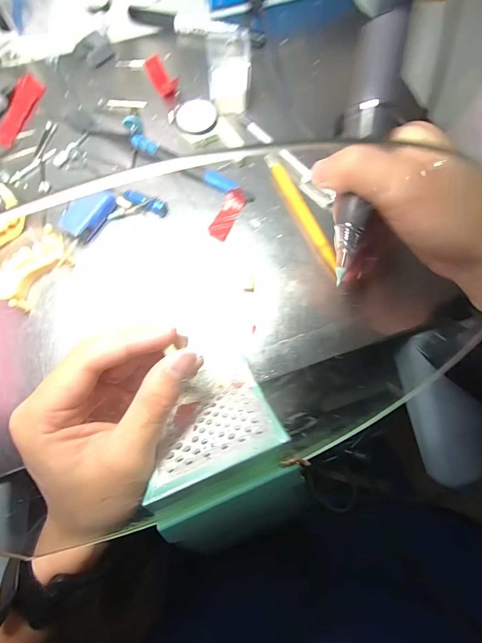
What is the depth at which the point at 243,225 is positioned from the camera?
259 mm

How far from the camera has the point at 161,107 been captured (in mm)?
293

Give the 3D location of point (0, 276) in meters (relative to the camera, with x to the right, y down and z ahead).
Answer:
(-0.176, -0.033, 0.226)

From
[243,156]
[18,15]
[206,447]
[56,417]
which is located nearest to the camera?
[56,417]

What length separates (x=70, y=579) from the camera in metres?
0.168

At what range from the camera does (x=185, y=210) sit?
0.263m

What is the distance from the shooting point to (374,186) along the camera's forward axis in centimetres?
16.1

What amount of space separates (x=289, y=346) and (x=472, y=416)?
6.10 inches

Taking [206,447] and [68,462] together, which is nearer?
[68,462]

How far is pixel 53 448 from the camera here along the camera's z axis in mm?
146

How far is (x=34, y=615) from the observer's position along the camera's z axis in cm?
16.4

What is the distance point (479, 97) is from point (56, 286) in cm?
40.8

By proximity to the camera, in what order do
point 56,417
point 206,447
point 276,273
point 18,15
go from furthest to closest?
point 18,15, point 276,273, point 206,447, point 56,417

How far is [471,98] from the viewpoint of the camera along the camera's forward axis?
28.8 cm

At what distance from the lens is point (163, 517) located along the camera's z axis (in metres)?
0.151

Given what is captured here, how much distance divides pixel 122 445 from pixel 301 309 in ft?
0.510

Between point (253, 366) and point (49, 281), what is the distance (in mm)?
172

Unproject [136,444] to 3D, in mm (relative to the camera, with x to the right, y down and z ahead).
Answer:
(-51, 60, 151)

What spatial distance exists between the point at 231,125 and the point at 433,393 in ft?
0.960

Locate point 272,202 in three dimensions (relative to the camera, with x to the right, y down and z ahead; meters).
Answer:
(0.027, -0.101, 0.263)

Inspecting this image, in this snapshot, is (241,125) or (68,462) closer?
(68,462)

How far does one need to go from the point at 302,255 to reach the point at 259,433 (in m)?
0.148

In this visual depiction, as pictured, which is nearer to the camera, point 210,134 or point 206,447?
point 206,447
